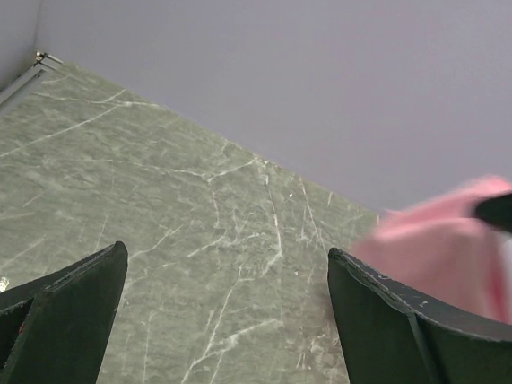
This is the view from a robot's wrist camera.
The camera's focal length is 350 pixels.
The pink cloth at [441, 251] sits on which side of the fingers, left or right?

right

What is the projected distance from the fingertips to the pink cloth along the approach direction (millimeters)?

124

